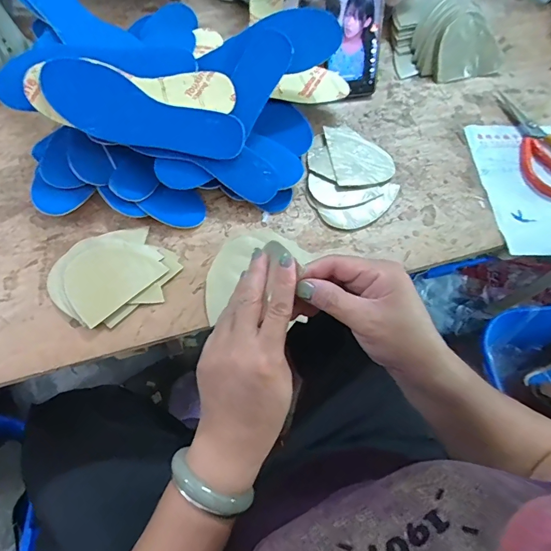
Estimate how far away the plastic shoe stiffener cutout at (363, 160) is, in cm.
52.3
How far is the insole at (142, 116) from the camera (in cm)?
44.6
